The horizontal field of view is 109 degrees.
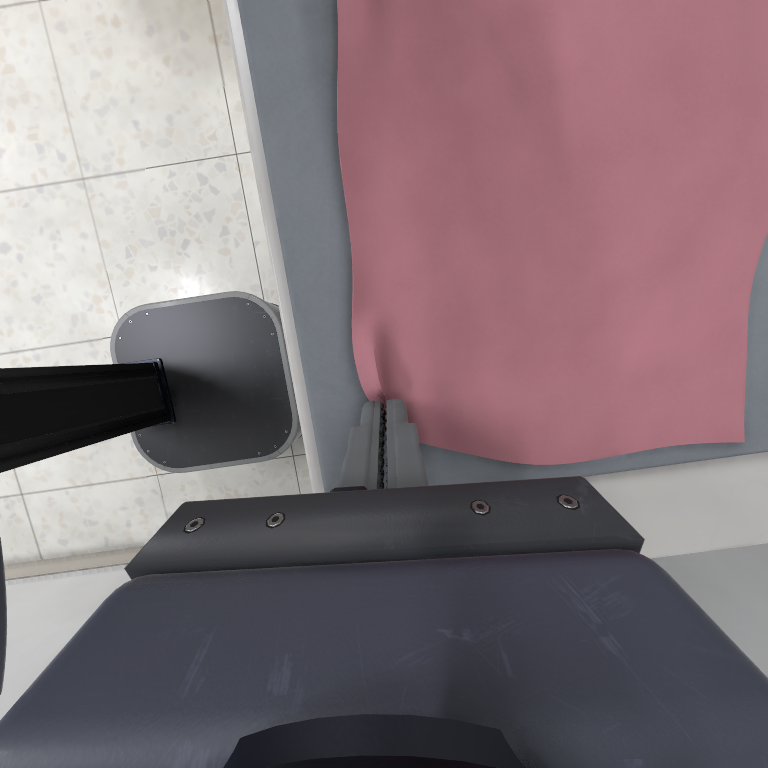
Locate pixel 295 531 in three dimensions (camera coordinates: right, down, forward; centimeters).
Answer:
(-2.1, 3.5, 6.4)

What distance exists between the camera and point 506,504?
66mm

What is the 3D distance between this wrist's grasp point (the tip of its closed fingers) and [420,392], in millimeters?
25

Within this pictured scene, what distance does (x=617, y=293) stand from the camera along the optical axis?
158 millimetres

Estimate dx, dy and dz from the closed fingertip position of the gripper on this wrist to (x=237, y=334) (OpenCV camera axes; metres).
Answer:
(-0.395, -0.152, 0.567)

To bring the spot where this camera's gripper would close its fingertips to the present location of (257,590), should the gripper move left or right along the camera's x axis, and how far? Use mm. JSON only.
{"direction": "left", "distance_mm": 25}

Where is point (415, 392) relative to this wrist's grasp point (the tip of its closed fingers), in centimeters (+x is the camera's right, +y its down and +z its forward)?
(1.8, -1.3, 0.2)

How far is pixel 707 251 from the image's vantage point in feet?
0.510

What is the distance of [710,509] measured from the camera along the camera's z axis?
0.182 m

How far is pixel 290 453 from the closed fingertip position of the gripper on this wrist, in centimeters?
96.5

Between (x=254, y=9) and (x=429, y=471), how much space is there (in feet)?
0.891

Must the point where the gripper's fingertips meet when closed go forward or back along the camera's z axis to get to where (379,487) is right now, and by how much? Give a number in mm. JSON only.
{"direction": "back", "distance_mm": 64}

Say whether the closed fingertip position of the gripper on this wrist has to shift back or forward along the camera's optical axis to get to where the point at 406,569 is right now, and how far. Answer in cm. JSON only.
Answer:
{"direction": "back", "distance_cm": 11.0}

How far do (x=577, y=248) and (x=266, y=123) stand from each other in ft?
0.613

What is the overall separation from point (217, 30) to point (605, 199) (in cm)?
141.9

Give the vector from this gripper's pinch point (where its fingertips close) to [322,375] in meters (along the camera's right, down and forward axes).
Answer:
(-0.038, -0.024, 0.001)

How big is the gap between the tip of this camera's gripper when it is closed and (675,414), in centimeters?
17.7

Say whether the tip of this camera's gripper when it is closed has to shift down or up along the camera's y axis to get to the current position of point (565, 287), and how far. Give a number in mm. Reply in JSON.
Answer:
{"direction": "up", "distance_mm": 74}

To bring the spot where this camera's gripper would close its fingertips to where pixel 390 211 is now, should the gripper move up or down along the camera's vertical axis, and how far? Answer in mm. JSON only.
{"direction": "up", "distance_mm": 116}

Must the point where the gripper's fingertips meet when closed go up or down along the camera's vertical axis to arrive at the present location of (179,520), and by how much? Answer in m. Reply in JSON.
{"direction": "down", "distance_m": 0.017}
